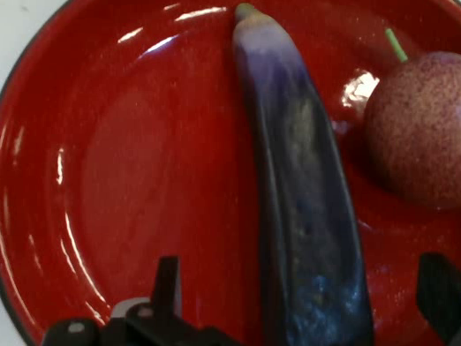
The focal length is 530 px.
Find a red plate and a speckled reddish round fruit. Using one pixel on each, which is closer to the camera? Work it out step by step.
Red plate: at (91, 196), depth ≈ 26.1 cm
Speckled reddish round fruit: at (426, 130), depth ≈ 21.0 cm
Comparison: 21.0 < 26.1
Closer to the camera: speckled reddish round fruit
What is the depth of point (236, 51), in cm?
26.6
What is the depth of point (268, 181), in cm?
22.5
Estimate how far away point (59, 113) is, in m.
0.27
